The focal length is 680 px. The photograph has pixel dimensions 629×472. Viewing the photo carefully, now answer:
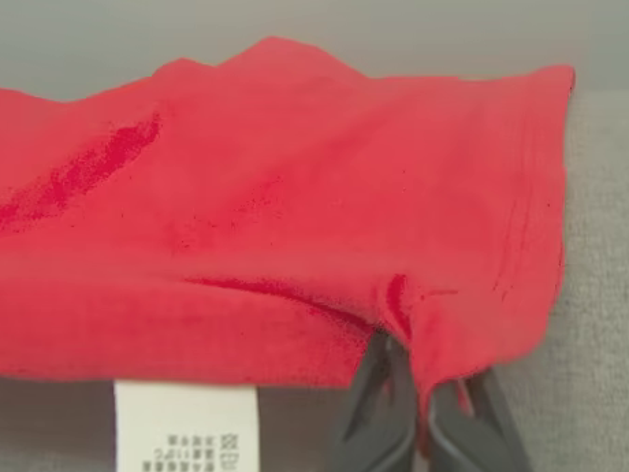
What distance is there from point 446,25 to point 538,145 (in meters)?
0.345

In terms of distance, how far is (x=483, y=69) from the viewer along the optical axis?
58.8 centimetres

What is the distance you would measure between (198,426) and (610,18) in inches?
20.50

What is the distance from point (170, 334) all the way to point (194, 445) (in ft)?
0.076

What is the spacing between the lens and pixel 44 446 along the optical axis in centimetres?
21.7

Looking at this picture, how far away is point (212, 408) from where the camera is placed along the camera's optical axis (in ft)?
0.391

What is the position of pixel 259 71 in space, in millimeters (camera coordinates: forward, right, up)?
(356, -27, 83)

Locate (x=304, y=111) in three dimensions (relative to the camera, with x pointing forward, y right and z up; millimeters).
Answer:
(321, -4, 57)

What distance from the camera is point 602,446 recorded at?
16.9 centimetres

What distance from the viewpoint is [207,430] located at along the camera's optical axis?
12.1 cm

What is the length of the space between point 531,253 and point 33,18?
2.067 ft

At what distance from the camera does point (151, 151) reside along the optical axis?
0.323 metres

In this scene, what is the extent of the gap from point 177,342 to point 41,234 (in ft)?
0.536

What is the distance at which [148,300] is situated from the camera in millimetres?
138

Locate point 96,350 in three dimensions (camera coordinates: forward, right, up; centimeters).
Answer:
(14.3, -4.4, -2.4)

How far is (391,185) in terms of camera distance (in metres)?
0.258

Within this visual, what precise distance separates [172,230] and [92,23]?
48.7cm

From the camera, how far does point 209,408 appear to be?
11.9 centimetres
